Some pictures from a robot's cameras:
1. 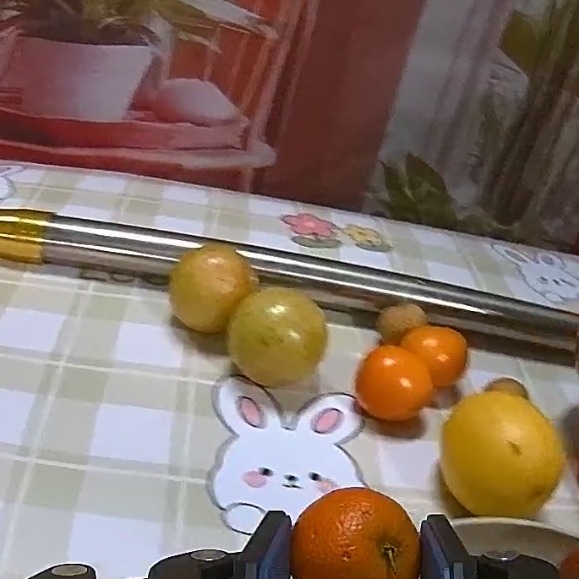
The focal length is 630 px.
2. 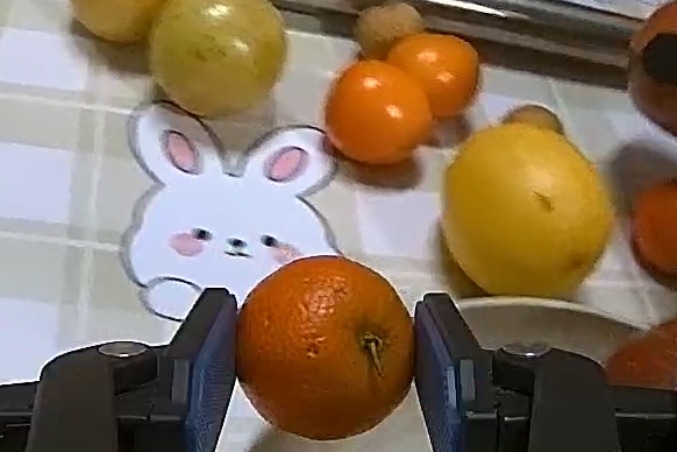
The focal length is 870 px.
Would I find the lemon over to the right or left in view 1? right
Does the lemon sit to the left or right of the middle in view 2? right
